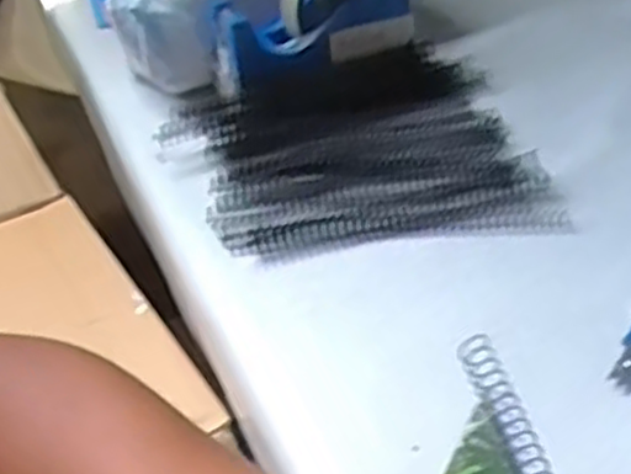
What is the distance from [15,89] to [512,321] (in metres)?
0.871

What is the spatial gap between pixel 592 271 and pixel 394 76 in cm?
25.4

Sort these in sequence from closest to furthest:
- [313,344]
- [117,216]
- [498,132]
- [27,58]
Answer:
[313,344], [498,132], [27,58], [117,216]

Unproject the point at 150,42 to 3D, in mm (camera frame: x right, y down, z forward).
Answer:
(-127, -152, 741)

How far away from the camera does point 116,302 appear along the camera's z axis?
756mm

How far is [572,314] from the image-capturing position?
0.524 m

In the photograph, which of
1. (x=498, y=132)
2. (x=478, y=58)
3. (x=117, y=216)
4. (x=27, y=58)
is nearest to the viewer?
(x=498, y=132)

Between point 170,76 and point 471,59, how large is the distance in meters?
0.246

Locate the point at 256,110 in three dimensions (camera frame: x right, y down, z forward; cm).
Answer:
(-4.3, -9.5, 70.2)

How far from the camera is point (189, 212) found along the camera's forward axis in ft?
2.182

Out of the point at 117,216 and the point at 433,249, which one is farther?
the point at 117,216

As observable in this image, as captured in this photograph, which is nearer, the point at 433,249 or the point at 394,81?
the point at 433,249

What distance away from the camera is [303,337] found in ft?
1.818

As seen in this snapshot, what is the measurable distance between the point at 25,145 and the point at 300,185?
417 millimetres

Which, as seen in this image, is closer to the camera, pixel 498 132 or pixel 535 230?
pixel 535 230

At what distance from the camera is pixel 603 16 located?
0.820 m

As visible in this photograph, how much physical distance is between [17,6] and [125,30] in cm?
41.8

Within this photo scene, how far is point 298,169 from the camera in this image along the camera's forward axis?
670 mm

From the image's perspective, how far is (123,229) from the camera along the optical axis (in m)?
1.401

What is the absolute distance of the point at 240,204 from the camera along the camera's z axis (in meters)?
0.650

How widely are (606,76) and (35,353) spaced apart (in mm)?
576

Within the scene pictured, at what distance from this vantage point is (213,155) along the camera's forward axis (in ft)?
2.293

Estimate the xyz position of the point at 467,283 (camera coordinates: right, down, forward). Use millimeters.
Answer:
(94, 29, 557)
